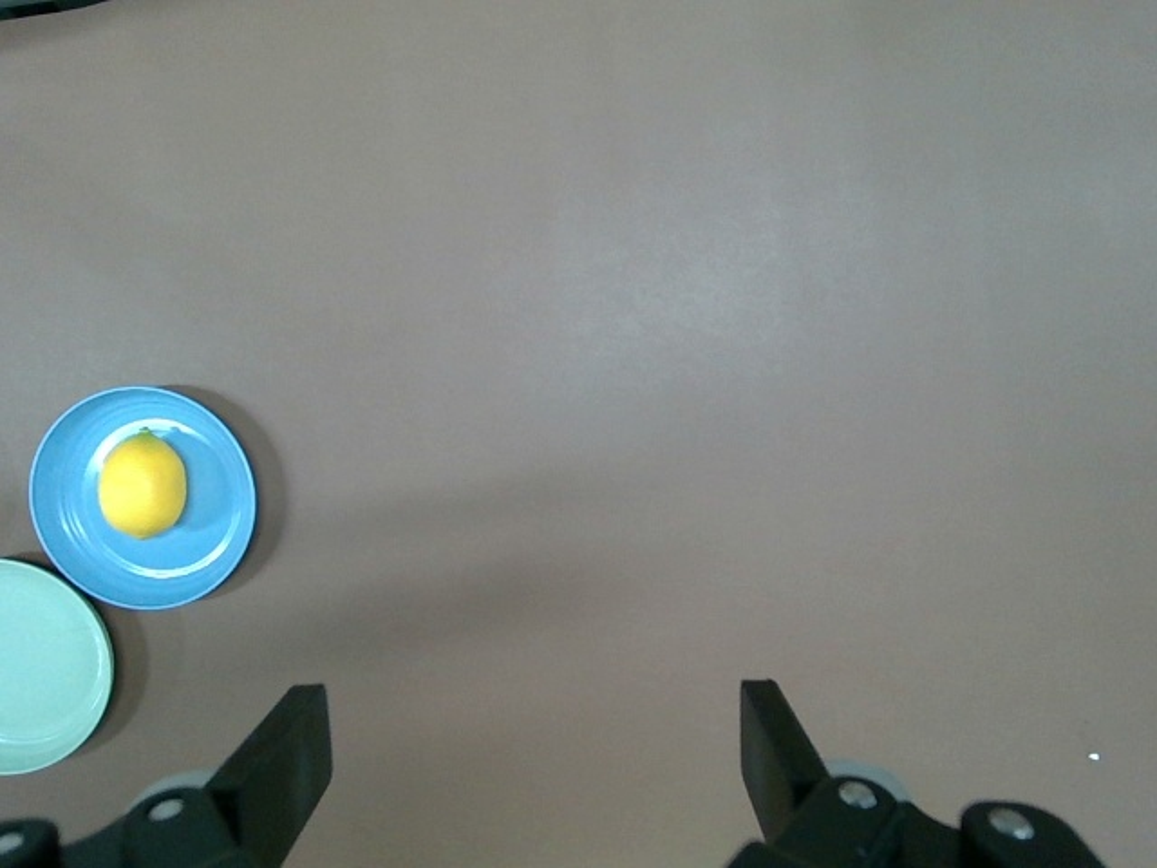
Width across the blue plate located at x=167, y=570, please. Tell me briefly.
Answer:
The blue plate located at x=167, y=570: about 19.6 cm.
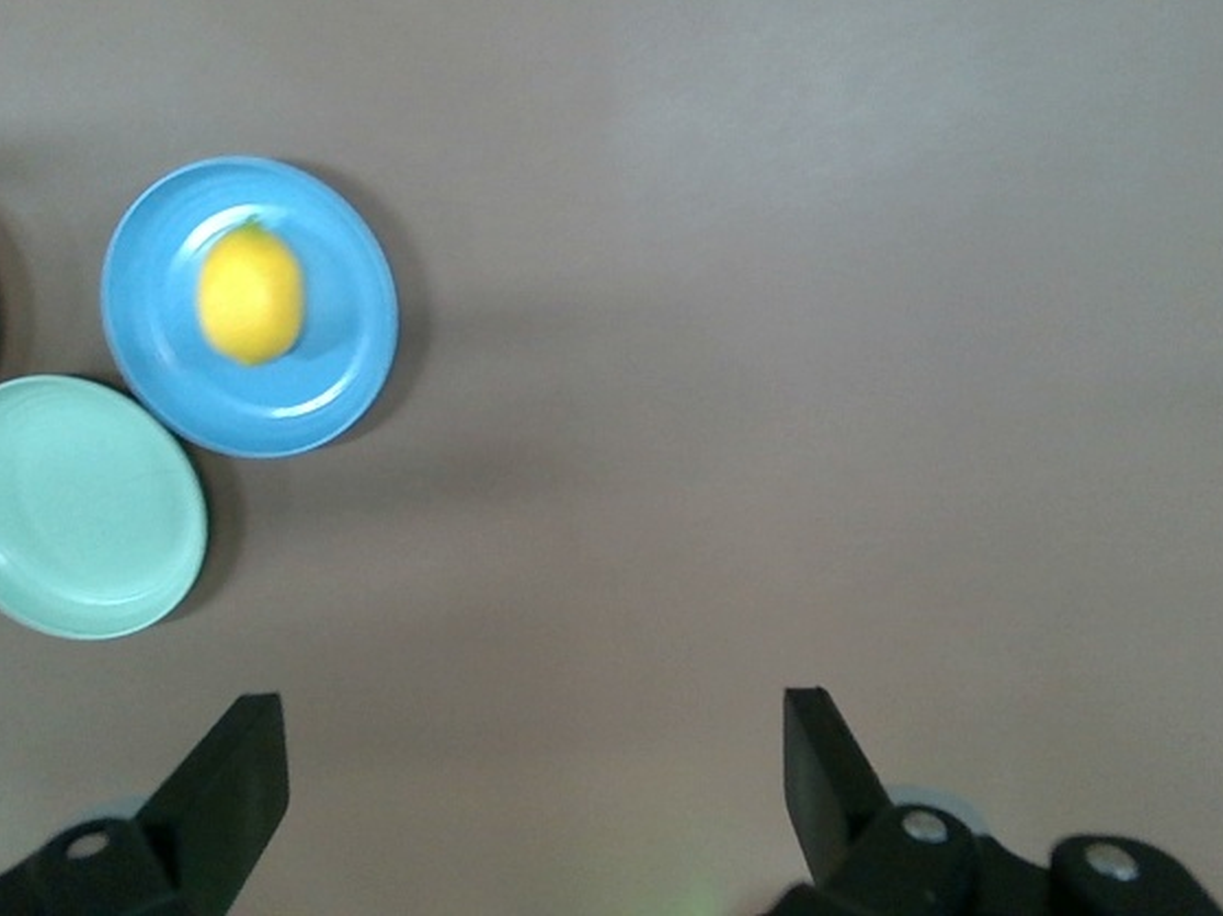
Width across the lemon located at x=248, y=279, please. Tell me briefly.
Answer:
The lemon located at x=248, y=279: about 6.2 cm.
